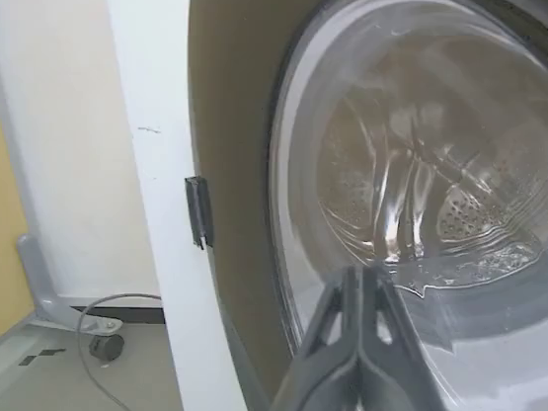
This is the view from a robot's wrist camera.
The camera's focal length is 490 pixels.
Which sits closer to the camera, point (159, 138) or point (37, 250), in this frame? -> Point (159, 138).
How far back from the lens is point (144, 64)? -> 0.437 m.
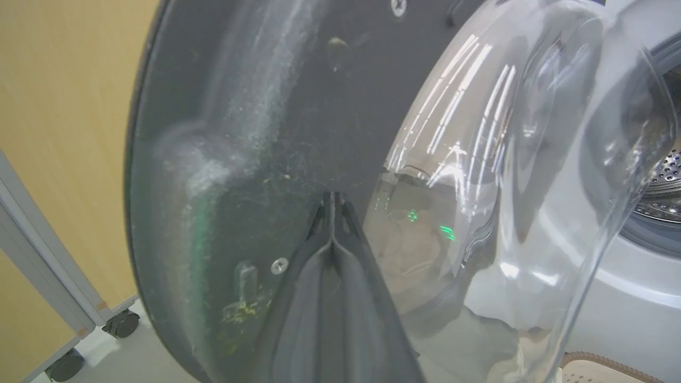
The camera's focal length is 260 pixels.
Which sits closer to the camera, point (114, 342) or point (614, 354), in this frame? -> Point (614, 354).
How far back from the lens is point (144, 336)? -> 0.625 m.
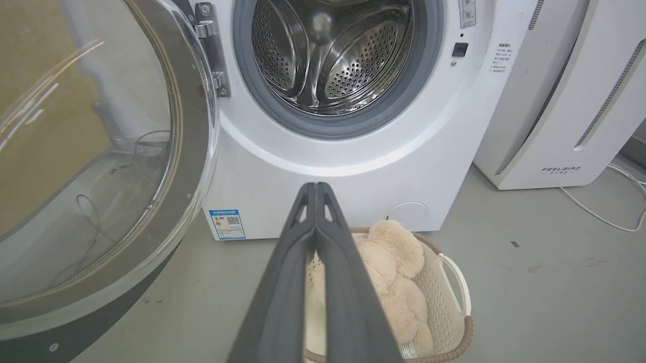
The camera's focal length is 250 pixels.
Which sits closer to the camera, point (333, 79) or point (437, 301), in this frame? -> Point (437, 301).
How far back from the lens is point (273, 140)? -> 0.499 m.
